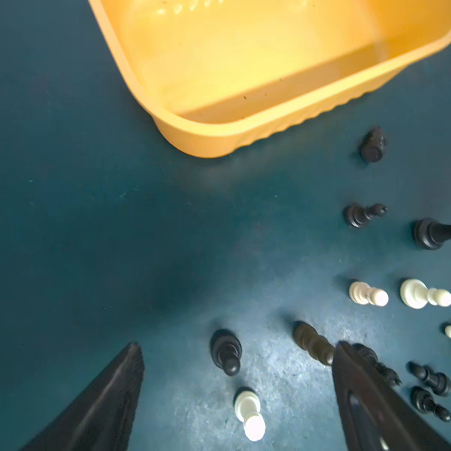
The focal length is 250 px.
For alignment with the black pawn near (421,397), how should the TCP move across and up or down in its own frame, in cm? No need to be exact. Count left and down as positive. -14, +11
how far ahead of the gripper tips is the small cream pawn near (365,295) along its axis
Report lengths in cm. No need to be exact. 8
Give the horizontal offset in the image from the fingertips to the small cream pawn near (365,295). Report lengths in cm. No need to be exact. Use signs: + is left. -10
How far is the black pawn near (421,397) from where the picture was taken, in cm? No need to be exact. 19
